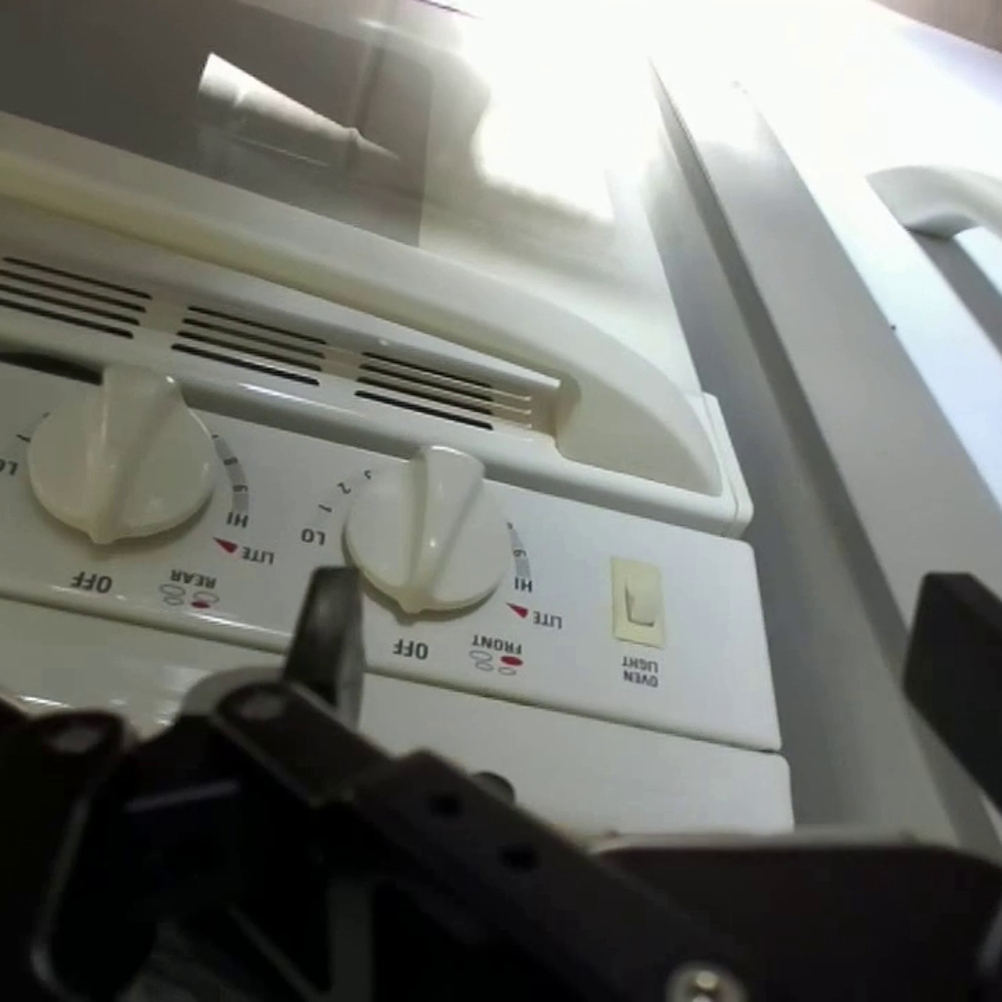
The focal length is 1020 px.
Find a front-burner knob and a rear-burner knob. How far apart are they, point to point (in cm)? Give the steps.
Front-burner knob: pixel (427, 535), depth ~ 29.4 cm
Rear-burner knob: pixel (123, 459), depth ~ 27.7 cm
Gap in the image plane ~ 8.5 cm
Depth gap = 29.4 - 27.7 = 1.7 cm
Straight-line distance = sqrt(gap in the image plane**2 + depth gap**2) = sqrt(8.5**2 + 1.7**2) = 8.7 cm
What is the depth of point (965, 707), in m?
0.142
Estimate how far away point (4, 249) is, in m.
0.341
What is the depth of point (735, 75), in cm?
56.0
